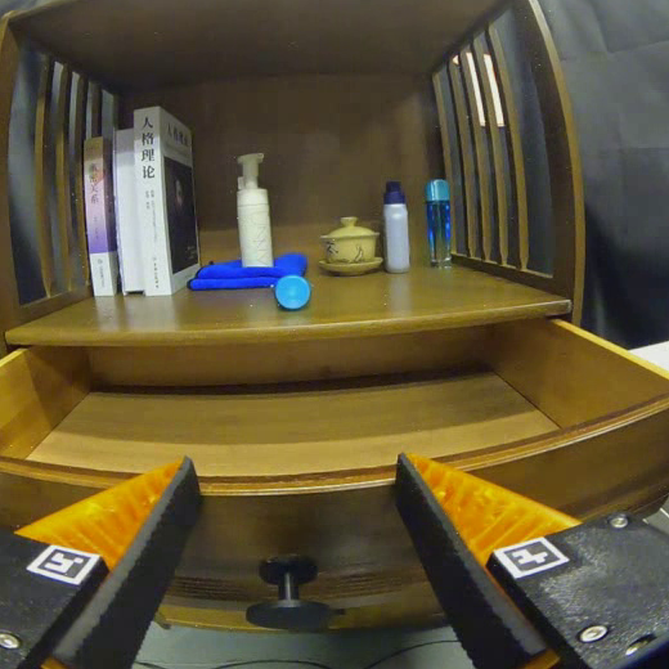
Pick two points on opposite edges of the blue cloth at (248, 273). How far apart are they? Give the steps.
Actual size ≈ 15.4 cm
Opposite edges: (189, 282), (306, 266)
Size in pixels = sqrt((306 - 189)^2 + (282 - 266)^2) = 118 px
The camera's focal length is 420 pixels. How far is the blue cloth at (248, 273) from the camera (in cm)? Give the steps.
Depth = focal length * actual size / size in pixels = 420 * 15.4 / 118 = 54.8 cm
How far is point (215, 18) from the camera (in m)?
0.382
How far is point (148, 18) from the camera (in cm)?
35.7
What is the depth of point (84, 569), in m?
0.059
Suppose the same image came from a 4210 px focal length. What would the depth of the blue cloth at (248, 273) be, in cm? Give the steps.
Depth = focal length * actual size / size in pixels = 4210 * 15.4 / 118 = 549.4 cm
